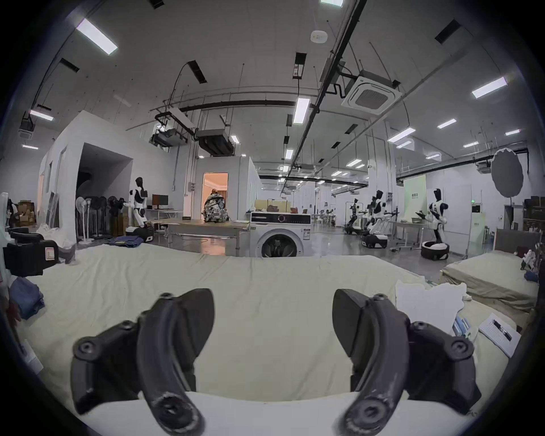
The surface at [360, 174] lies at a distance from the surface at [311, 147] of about 9.7 feet.
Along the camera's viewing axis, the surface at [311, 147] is 26.0 feet out.
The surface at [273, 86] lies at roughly 12.8 feet from the camera.
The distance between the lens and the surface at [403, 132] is 10.9 feet.
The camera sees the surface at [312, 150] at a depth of 26.3 feet.
